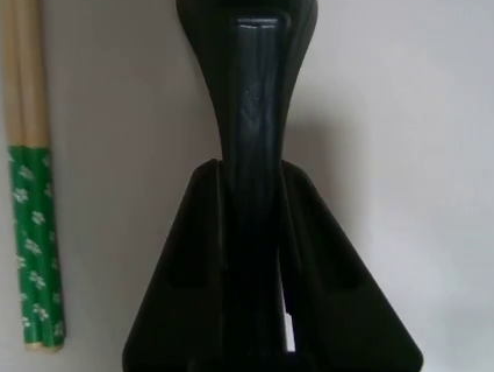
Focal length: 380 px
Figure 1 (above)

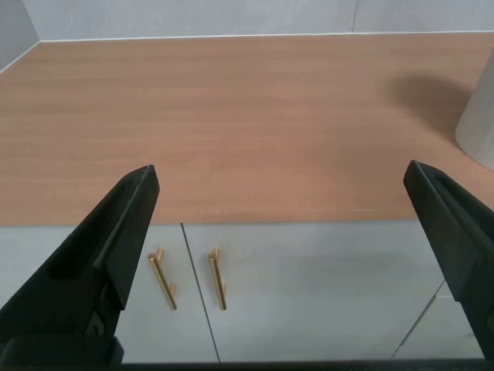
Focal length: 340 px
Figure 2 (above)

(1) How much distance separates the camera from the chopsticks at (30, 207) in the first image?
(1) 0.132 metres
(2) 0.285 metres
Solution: 1
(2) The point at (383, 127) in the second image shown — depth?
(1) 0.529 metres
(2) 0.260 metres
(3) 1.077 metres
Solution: 1
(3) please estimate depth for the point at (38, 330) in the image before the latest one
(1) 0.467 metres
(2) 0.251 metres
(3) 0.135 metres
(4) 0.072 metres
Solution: 3
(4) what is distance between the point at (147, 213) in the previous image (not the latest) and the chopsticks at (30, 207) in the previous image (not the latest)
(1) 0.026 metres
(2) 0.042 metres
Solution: 2
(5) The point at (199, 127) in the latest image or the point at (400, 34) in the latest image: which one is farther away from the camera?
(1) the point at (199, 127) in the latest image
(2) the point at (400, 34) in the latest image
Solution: 2
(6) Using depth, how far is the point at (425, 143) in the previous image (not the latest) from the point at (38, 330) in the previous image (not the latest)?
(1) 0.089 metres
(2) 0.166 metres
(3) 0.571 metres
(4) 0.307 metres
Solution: 2
